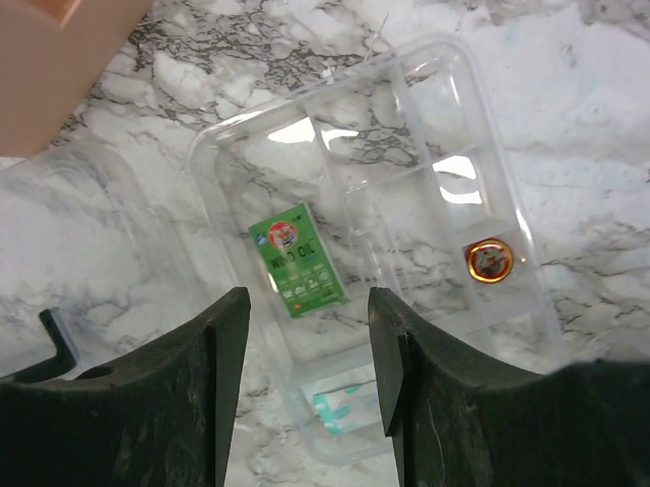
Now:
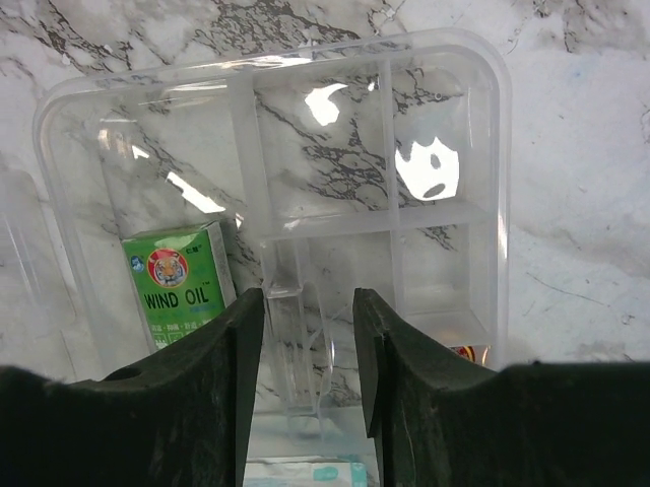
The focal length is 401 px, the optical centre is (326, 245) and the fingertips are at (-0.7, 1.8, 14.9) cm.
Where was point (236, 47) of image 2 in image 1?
[283, 84]
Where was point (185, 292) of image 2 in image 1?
[298, 249]
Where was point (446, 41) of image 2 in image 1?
[426, 41]
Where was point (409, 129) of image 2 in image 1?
[411, 103]
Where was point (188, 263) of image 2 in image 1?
[296, 228]
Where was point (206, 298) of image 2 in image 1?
[313, 250]
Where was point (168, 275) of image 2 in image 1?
[284, 240]
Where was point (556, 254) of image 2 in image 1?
[536, 160]
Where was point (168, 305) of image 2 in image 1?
[287, 262]
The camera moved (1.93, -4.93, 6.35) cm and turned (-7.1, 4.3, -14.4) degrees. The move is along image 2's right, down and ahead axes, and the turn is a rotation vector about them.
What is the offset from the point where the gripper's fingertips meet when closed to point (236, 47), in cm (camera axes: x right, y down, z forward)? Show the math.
Match in image 1: (283, 84)
Lens distortion: small
Without the rotation = (283, 84) rotated by (7.1, -4.3, 14.4) degrees = (300, 12)
Parallax in x = 300 - 236 = 64 px
Pixels from centre = 300 - 326 = -26 px
Depth = (focal length × move right - pixels from centre × move ahead) / parallax = (401 × 1.93 - (-26) × 6.35) / 64 = (773.93 - (-165.1)) / 64 = 939.03 / 64 = 14.7 cm
Right of the camera = (x - centre x) × depth / focal length = (236 - 326) × 14.7 / 401 = -3.3 cm
Down from the camera = (y - centre y) × depth / focal length = (47 - 245) × 14.7 / 401 = -7.3 cm
Offset = (right, down, depth) - fingertips = (-3.3, -7.3, 14.7) - (-0.7, 1.8, 14.9) = (-2.6, -9.1, -0.2) cm
Would closing now pinch that exact spot? no
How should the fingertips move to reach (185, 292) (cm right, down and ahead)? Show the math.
Match in image 1: (298, 249)
Lens distortion: small
Without the rotation = (298, 249) rotated by (7.1, -4.3, 14.4) degrees = (274, 188)
Parallax in y = 188 - 292 = -104 px
Pixels from centre = 188 - 245 = -57 px
Depth = (focal length × move down - pixels from centre × move ahead) / parallax = (401 × (-4.93) - (-57) × 6.35) / (-104) = (-1976.93 - (-361.95)) / (-104) = -1614.98 / (-104) = 15.5 cm
Right of the camera = (x - centre x) × depth / focal length = (185 - 326) × 15.5 / 401 = -5.5 cm
Down from the camera = (y - centre y) × depth / focal length = (292 - 245) × 15.5 / 401 = 1.8 cm
Offset = (right, down, depth) - fingertips = (-5.5, 1.8, 15.5) - (-0.7, 1.8, 14.9) = (-4.8, 0.0, 0.6) cm
Would closing now pinch that exact spot? maybe
